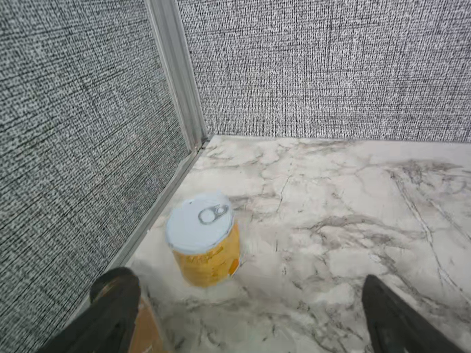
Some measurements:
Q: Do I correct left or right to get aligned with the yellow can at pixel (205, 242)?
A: Left
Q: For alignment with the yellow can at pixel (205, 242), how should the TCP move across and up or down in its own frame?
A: 39 millimetres to the left and 80 millimetres down
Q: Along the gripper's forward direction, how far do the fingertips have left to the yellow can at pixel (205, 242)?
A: 99 millimetres
